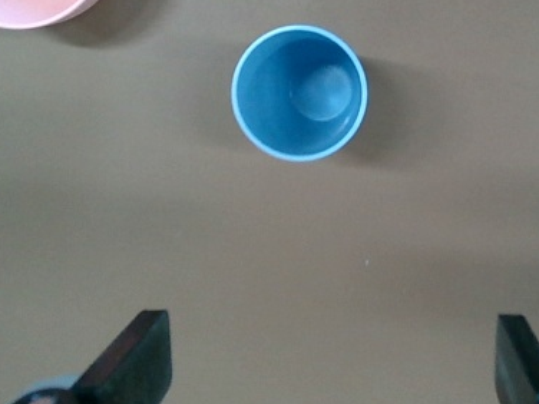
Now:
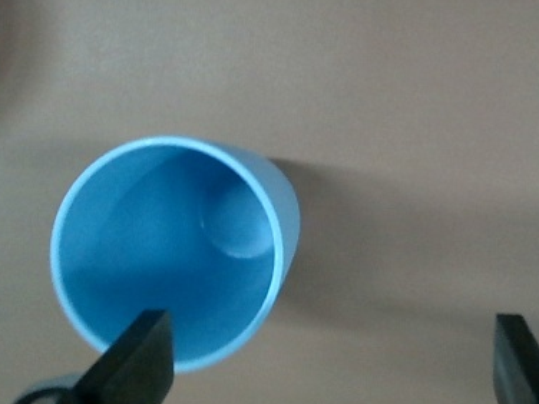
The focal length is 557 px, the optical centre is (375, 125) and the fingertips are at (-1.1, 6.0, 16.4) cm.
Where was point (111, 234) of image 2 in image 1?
[252, 95]
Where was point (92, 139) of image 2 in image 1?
[215, 39]
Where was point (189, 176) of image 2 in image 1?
[288, 61]
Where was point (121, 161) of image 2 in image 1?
[268, 41]
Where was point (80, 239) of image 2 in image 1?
[242, 92]
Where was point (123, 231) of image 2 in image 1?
[257, 94]
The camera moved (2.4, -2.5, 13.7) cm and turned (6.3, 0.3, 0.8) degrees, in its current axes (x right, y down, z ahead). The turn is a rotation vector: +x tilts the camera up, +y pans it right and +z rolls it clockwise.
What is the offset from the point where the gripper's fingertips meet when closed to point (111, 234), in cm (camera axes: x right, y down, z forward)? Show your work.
Match in image 1: (252, 95)
Lens distortion: small
Corrected for the turn = (252, 95) rotated by (-6.3, -0.3, -0.8) degrees = (249, 158)
Parallax in x = 249 - 111 = 138 px
Pixels from centre = 249 - 375 = -126 px
Depth = (focal length × move right - pixels from centre × move ahead) / parallax = (557 × 2.4 - (-126) × 13.7) / 138 = (1336.8 - (-1726.2)) / 138 = 3063 / 138 = 22.2 cm
Right of the camera = (x - centre x) × depth / focal length = (111 - 375) × 22.2 / 557 = -10.5 cm
Down from the camera = (y - centre y) × depth / focal length = (234 - 125) × 22.2 / 557 = 4.3 cm
Offset = (right, down, depth) - fingertips = (-10.5, 4.3, 22.2) - (-1.1, 6.0, 16.4) = (-9.4, -1.7, 5.8) cm
If I closed now, would that point be between the fingertips? no
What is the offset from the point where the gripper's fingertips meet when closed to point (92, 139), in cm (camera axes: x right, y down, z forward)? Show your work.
Match in image 1: (215, 39)
Lens distortion: small
Corrected for the turn = (215, 39) rotated by (-6.3, -0.3, -0.8) degrees = (213, 103)
Parallax in x = 213 - 92 = 121 px
Pixels from centre = 213 - 375 = -162 px
Depth = (focal length × move right - pixels from centre × move ahead) / parallax = (557 × 2.4 - (-162) × 13.7) / 121 = (1336.8 - (-2219.4)) / 121 = 3556.2 / 121 = 29.4 cm
Right of the camera ≈ -15.1 cm
Down from the camera ≈ 0.8 cm
Offset = (right, down, depth) - fingertips = (-15.1, 0.8, 29.4) - (-1.1, 6.0, 16.4) = (-14.0, -5.2, 13.0) cm
If I closed now, would that point be between the fingertips? no
